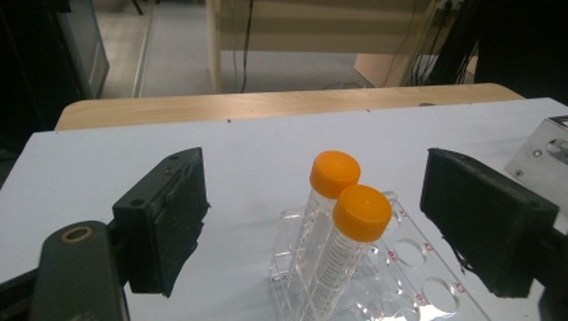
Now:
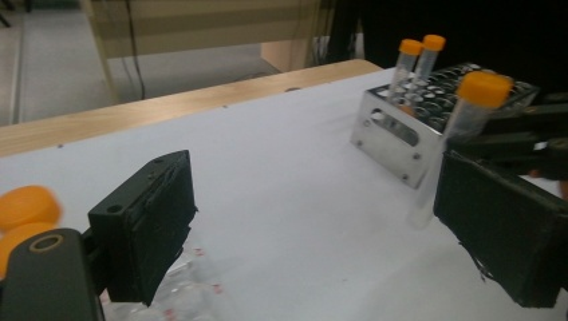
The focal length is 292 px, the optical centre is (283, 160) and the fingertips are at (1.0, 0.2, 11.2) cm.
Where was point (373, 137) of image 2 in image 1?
[542, 169]
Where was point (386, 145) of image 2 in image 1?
[561, 180]
